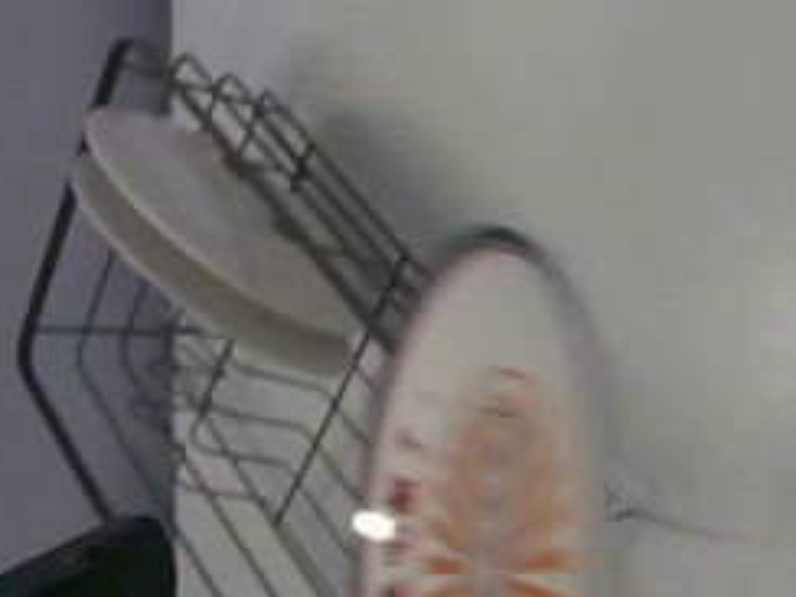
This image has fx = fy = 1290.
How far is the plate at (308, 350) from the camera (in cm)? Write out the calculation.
Real span: about 16.0 cm
Opposite edges: (72, 186), (337, 376)
Apparent span = sqrt((337 - 72)^2 + (376 - 186)^2) = 326 px
Depth = focal length * real span / apparent span = 1290 * 16.0 / 326 = 63.3 cm
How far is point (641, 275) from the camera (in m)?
0.613
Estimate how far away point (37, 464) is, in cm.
89.6
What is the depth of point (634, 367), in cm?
61.8
